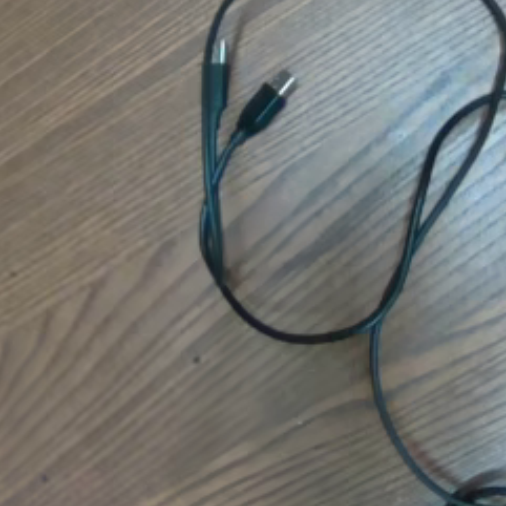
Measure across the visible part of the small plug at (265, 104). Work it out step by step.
Real span ~ 4.2 cm
Edges: (242, 131), (291, 74)
Apparent span = sqrt((291 - 242)**2 + (131 - 74)**2) = 75 px
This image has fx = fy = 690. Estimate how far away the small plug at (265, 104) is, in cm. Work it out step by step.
Depth = focal length * real span / apparent span = 690 * 4.2 / 75 = 38.6 cm
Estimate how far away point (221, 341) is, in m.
0.38
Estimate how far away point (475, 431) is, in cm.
35.5
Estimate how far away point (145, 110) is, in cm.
39.3
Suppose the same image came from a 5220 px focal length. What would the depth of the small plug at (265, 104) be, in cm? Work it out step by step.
Depth = focal length * real span / apparent span = 5220 * 4.2 / 75 = 292.3 cm
